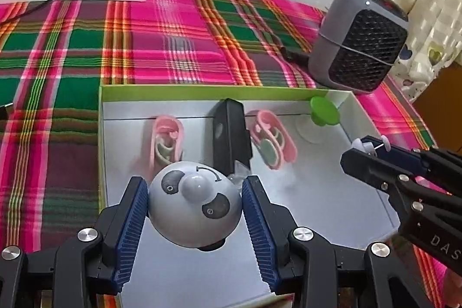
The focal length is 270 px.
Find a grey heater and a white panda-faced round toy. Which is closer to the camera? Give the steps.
Grey heater: pixel (363, 30), depth ≈ 23.4 cm
White panda-faced round toy: pixel (195, 206), depth ≈ 10.9 cm
Comparison: 10.9 < 23.4
Answer: white panda-faced round toy
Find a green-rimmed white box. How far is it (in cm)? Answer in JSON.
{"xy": [178, 286], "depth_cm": 12.7}
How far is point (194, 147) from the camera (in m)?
0.19
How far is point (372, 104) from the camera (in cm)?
31.0
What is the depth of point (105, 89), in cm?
16.9
